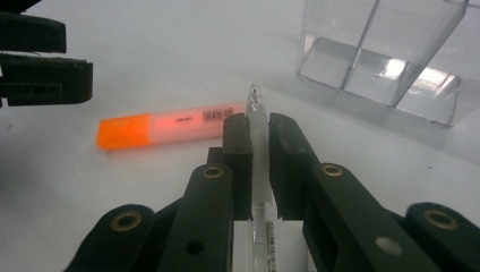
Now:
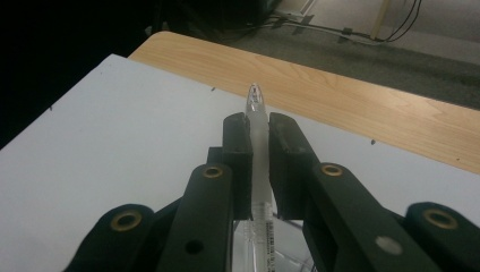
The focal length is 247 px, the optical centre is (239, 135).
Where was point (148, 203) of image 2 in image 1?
[210, 20]
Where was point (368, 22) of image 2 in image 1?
out of view
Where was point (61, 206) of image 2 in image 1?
[126, 25]
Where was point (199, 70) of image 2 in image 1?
out of view
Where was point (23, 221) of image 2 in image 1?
[91, 34]
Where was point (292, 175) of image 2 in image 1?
on the gripper
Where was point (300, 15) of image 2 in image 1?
out of view
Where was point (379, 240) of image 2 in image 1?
on the gripper
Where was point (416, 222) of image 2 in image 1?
on the gripper
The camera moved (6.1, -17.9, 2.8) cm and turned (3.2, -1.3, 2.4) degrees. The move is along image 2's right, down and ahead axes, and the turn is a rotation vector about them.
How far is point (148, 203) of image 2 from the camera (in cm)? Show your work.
Same point in image 1: (210, 20)
Lens distortion: small
With the camera's turn undone = (210, 20) rotated by (-3.2, 1.3, -2.4) degrees = (212, 38)
Shift in y = 38 - 203 = -165 px
Pixels from centre = 38 - 135 = -97 px
Depth = (focal length * move down - pixels from centre * move ahead) / shift = (247 * (-17.9) - (-97) * 2.8) / (-165) = (-4421.3 - (-271.6)) / (-165) = -4149.7 / (-165) = 25.1 cm
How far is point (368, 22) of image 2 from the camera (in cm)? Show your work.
Same point in image 1: out of view, so can't triangulate
Estimated depth ~ 142.2 cm
